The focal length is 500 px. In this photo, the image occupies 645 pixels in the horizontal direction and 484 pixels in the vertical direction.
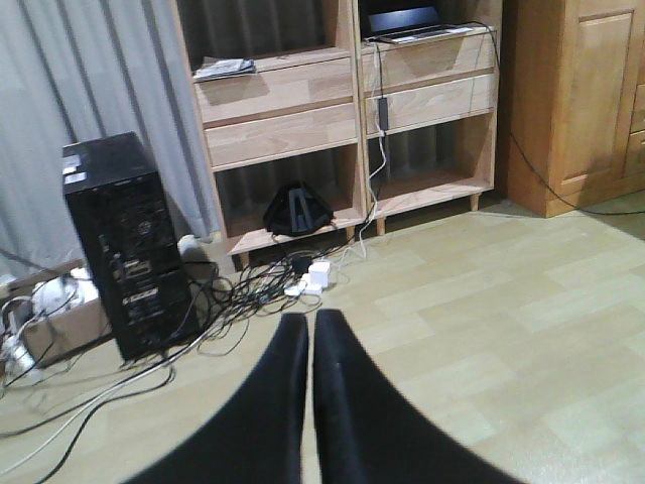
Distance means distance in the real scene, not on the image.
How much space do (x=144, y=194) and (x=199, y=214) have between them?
83.6cm

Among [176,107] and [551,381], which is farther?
[176,107]

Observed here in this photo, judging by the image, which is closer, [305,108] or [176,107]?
[305,108]

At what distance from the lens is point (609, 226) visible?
1.963 m

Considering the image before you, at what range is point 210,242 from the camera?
2.253 meters

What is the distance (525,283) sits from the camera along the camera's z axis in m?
1.698

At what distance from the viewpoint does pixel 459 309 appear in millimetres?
1616

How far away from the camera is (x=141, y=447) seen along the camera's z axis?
1278 mm

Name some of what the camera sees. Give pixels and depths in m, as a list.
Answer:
- laptop [408,22]: 1.942 m
- black computer tower [127,243]: 1.432 m
- shelf [277,112]: 1.749 m

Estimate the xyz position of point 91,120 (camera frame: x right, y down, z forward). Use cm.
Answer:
(-85.8, -39.4, 196.7)

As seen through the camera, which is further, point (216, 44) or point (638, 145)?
point (638, 145)

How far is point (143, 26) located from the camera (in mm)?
1912

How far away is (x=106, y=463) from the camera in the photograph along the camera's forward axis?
4.095ft

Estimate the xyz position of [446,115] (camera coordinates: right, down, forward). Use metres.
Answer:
(0.532, -0.411, 1.946)

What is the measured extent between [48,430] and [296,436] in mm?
1569

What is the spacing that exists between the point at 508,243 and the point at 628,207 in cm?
58.5

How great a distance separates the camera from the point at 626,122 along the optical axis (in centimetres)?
203.1

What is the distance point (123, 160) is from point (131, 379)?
2.167ft
